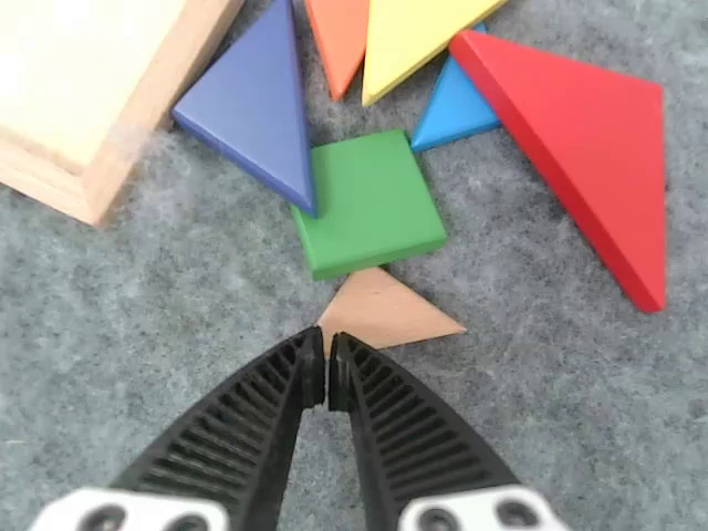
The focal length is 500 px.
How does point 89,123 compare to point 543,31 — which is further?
point 543,31

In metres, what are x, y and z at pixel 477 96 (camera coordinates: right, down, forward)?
(0.031, -0.047, 0.139)

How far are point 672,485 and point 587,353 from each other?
45 millimetres

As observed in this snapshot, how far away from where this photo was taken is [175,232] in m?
0.132

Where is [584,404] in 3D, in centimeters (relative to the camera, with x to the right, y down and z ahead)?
(6.2, 3.9, 14.2)

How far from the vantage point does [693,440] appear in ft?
0.476

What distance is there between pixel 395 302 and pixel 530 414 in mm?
51

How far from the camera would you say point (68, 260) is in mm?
128

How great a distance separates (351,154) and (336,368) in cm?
5.6

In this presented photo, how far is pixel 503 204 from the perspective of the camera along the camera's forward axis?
0.476 feet

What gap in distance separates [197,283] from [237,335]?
0.057ft

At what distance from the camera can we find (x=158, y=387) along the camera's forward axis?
12.8 centimetres

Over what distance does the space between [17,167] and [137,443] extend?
0.243 feet

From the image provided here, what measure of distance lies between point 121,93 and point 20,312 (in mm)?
62

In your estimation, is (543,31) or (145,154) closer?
(145,154)

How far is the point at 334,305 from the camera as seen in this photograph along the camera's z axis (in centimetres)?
12.7

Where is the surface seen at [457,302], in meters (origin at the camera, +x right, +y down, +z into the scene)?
(0.026, 0.010, 0.141)

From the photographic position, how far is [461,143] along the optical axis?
0.146 meters

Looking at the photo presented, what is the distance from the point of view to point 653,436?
14.4 cm

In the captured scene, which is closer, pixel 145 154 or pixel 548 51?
pixel 145 154

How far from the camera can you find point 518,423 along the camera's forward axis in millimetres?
139
